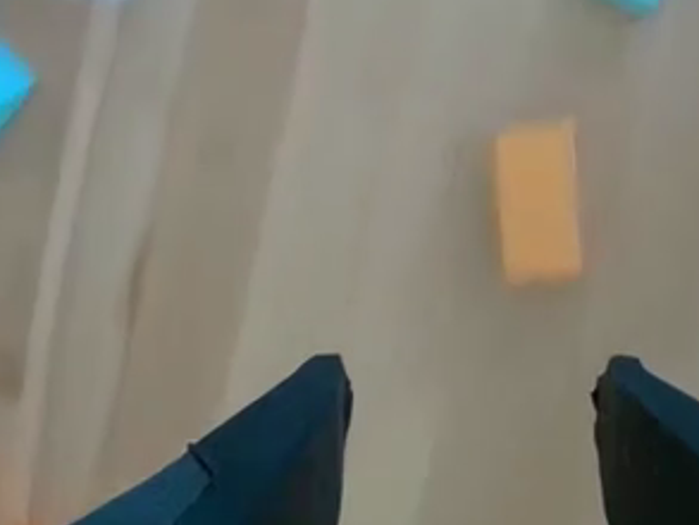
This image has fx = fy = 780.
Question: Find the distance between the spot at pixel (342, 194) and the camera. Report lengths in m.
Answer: 0.331 metres

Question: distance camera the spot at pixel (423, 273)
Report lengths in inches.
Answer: 12.8 inches

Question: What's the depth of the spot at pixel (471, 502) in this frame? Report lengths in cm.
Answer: 32.6 centimetres

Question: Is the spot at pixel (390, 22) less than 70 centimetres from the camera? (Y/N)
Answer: Y

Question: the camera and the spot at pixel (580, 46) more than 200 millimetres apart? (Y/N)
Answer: Y

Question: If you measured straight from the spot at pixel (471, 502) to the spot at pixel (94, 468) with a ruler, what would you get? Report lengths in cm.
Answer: 16.9 centimetres

